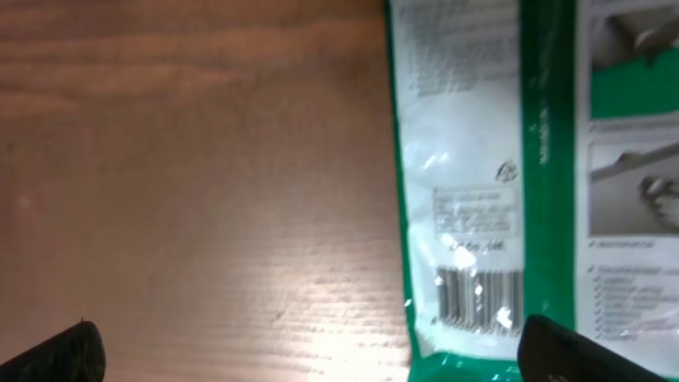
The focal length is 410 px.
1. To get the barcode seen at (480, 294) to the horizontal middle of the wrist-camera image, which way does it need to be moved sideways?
left
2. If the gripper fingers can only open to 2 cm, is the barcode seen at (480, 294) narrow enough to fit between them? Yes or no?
no
